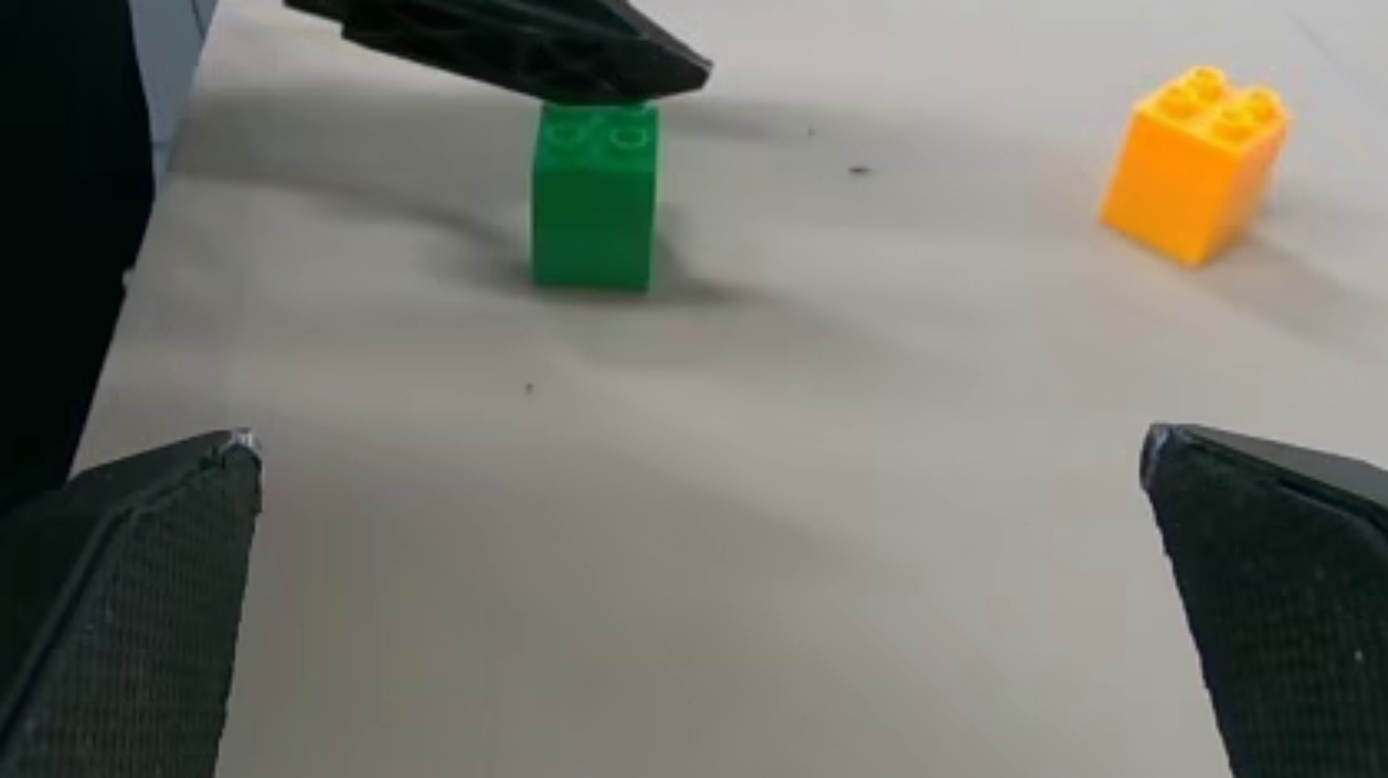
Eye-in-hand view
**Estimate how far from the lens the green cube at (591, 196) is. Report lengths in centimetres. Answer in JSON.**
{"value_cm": 31.7}

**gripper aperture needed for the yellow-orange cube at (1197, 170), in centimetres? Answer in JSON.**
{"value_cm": 4.3}

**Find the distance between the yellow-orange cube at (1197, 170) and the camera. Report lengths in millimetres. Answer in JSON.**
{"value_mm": 335}

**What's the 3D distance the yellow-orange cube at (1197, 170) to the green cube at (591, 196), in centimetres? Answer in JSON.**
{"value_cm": 15.7}

